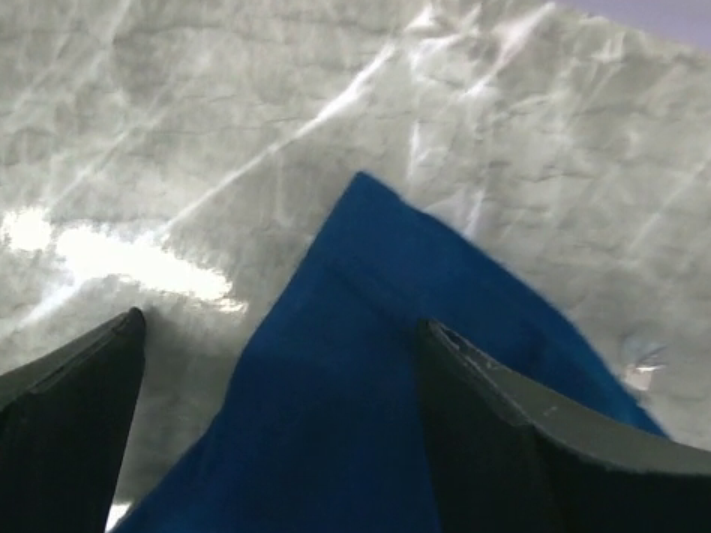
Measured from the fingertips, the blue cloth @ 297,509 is 4.9 cm away.
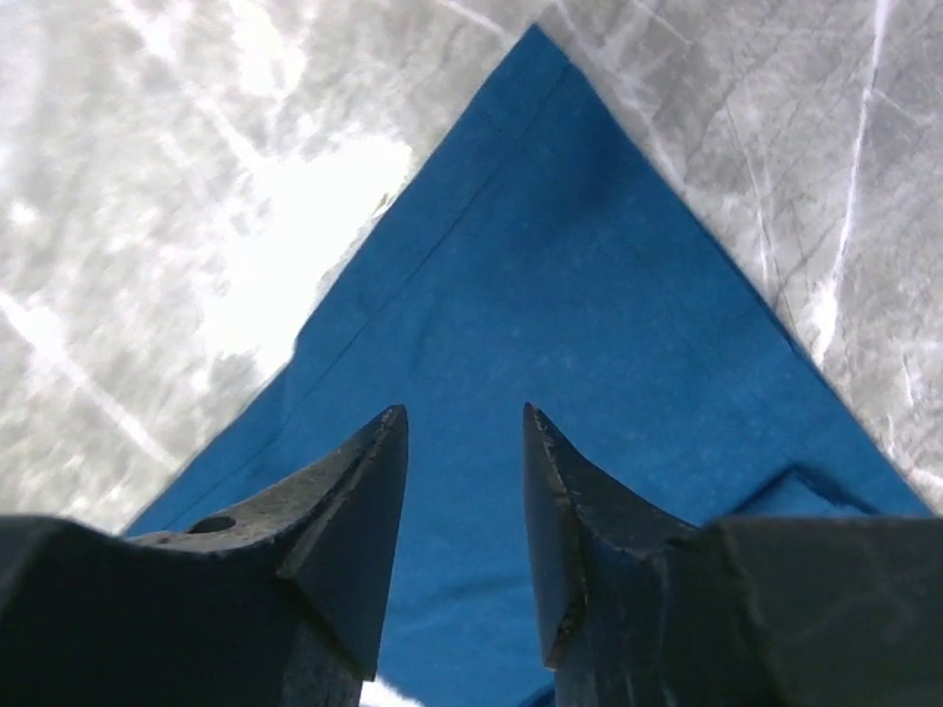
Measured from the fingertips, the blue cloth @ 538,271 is 6.3 cm away.
